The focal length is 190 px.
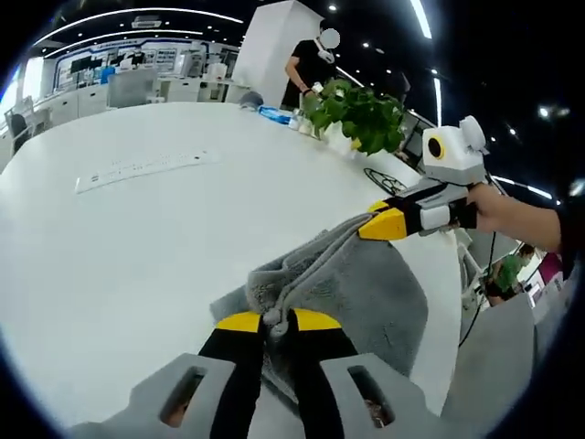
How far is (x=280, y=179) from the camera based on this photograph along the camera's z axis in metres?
0.36

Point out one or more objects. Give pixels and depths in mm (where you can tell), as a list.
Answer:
- flat white strip (141, 171): 247 mm
- potted green plant (361, 114): 513 mm
- white table (137, 238): 168 mm
- grey towel (366, 283)

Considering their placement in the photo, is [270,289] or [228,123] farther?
[228,123]

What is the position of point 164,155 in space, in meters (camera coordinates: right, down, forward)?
(-0.229, -0.127, 0.300)

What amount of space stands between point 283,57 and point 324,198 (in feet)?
10.19

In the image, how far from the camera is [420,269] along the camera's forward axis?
308 millimetres

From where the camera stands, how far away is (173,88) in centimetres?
160.7

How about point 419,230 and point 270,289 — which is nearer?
point 270,289

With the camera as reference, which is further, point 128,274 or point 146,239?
point 146,239

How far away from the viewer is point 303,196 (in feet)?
1.12

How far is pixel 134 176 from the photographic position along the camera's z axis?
0.23 m

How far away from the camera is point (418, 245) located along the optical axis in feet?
1.24

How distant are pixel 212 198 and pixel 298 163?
260 mm

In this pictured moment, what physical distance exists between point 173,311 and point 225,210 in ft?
0.49

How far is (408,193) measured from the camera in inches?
7.91

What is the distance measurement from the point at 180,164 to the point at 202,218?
0.15 metres

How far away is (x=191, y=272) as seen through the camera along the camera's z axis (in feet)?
0.56

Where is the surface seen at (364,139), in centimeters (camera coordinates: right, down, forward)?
(24.7, -26.4, 53.7)
